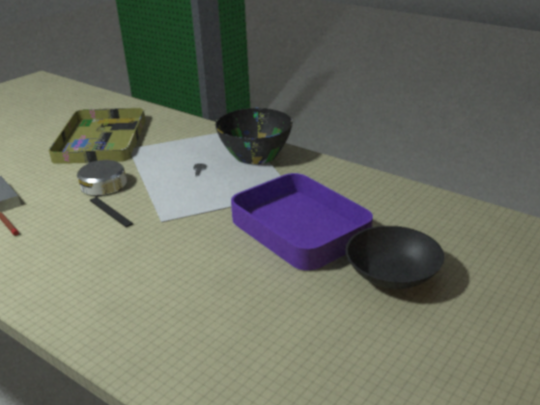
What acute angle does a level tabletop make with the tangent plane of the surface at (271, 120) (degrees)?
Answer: 70
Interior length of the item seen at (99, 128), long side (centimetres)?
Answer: 22.3
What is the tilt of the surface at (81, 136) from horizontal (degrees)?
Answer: 0
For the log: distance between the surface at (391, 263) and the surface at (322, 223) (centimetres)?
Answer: 14.9
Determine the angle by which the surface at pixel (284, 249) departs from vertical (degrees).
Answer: 0
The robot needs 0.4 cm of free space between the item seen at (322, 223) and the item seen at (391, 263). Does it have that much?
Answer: Yep.
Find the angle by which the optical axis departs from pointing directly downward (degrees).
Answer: 60
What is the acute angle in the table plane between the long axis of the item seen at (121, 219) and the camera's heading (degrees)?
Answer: 41
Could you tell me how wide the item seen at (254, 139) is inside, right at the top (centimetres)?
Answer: 14.8
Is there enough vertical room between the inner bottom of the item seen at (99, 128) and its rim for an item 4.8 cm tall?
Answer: Nope.
